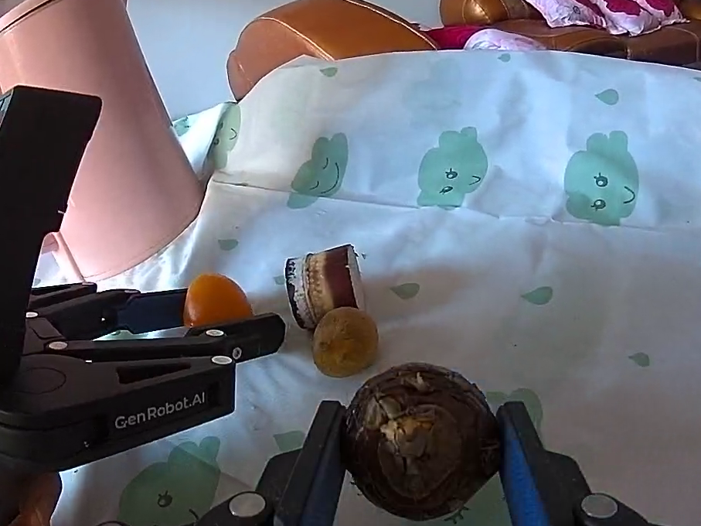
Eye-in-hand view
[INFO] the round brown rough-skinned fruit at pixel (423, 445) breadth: 36mm
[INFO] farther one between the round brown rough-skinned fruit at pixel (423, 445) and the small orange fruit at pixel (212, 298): the small orange fruit
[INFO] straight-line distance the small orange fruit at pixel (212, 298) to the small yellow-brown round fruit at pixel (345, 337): 68mm
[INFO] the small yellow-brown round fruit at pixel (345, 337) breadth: 25mm
